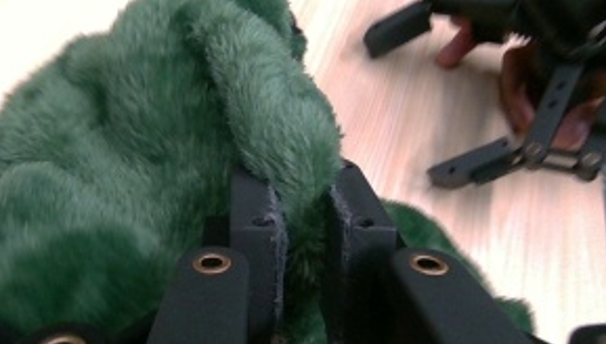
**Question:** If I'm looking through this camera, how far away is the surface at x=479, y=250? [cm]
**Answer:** 24.2 cm

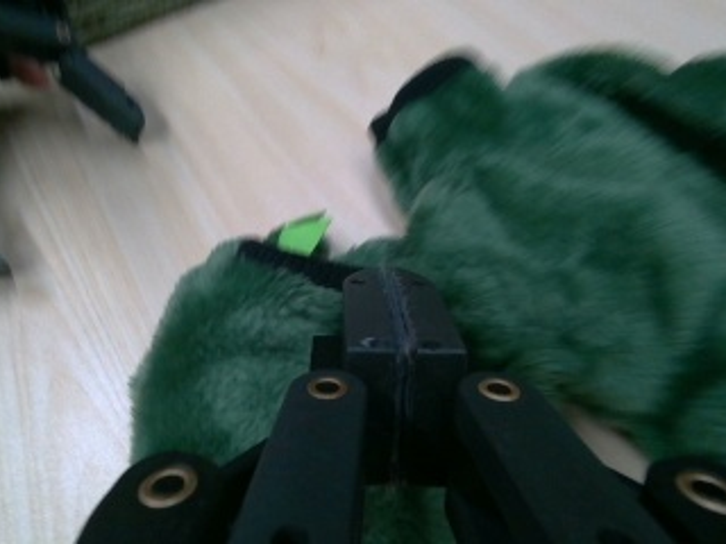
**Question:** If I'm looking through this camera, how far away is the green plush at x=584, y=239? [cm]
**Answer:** 12.2 cm

